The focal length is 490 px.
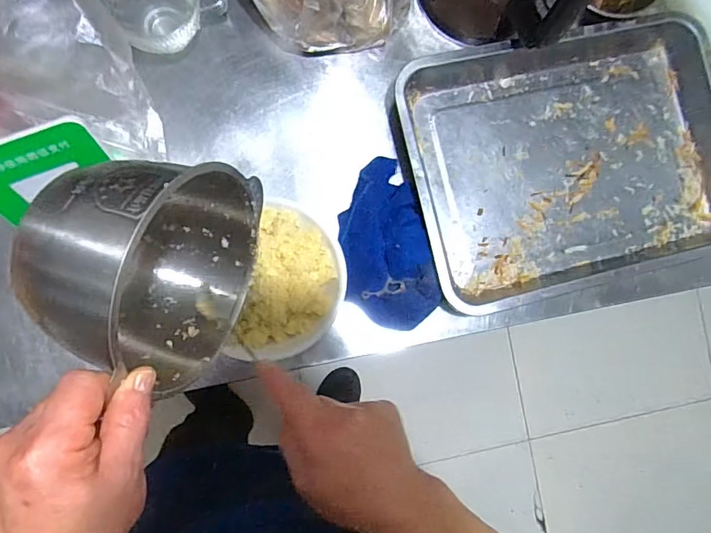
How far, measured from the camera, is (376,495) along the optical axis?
0.338 metres

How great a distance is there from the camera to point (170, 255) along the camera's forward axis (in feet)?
1.492

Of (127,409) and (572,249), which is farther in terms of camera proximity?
(572,249)

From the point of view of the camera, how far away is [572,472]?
1.932 meters

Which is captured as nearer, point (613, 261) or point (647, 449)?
point (613, 261)

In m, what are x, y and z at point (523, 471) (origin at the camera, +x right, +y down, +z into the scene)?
(0.496, 0.603, 1.404)

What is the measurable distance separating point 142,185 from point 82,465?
0.540 ft

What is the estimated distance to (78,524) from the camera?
0.867 ft

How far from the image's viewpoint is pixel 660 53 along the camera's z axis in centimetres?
62.1

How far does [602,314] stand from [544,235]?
4.192 feet

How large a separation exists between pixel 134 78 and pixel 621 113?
1.859 feet

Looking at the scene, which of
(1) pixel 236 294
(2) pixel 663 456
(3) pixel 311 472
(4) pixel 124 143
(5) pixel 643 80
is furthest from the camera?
(2) pixel 663 456

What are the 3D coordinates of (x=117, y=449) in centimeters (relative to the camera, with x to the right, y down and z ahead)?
(-13.8, 10.7, 29.0)

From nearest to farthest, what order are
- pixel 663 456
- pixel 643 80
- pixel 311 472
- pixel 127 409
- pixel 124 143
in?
pixel 127 409
pixel 311 472
pixel 124 143
pixel 643 80
pixel 663 456

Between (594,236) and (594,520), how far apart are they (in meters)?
1.907

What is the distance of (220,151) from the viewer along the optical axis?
57.0cm

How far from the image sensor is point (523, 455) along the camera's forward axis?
55.20 inches

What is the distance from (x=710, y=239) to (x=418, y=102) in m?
0.406

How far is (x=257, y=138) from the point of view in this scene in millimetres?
575

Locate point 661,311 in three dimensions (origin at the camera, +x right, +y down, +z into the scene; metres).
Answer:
(0.996, 0.146, 1.540)

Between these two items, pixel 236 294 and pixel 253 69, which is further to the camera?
pixel 253 69

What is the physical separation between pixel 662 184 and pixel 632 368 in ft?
4.190

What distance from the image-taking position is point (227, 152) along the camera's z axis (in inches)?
22.45
